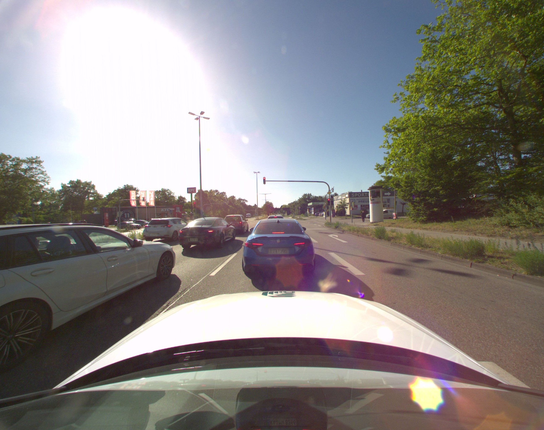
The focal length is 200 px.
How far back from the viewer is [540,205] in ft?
27.9

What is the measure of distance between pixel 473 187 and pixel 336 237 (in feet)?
31.1

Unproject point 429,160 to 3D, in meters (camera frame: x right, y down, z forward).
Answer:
(10.49, -3.62, 13.92)

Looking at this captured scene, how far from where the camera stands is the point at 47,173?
22.0 m

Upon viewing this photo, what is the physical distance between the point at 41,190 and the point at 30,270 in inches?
1182

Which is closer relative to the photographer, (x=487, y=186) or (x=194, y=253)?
(x=194, y=253)

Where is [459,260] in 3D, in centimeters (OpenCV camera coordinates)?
(552, 139, 611)

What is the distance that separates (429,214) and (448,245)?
9.71 meters

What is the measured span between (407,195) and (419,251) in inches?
392

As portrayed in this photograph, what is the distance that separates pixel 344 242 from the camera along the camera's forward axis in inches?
433

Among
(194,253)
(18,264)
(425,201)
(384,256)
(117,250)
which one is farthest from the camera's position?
(425,201)

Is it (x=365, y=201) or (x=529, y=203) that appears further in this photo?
(x=365, y=201)

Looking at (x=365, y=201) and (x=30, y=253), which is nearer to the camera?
(x=30, y=253)

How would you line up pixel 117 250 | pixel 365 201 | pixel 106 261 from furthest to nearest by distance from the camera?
pixel 365 201 → pixel 117 250 → pixel 106 261

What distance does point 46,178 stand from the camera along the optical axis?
22.8m

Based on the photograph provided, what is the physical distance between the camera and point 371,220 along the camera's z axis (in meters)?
22.7

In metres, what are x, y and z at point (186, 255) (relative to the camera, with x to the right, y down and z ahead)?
(-3.51, 1.62, 7.97)

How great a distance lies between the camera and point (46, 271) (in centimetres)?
243

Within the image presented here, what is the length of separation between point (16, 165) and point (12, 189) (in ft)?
8.54

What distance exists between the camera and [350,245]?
997 centimetres

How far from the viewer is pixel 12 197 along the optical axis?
64.5ft

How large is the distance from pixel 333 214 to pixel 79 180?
9543 centimetres

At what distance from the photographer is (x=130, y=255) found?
3.77m
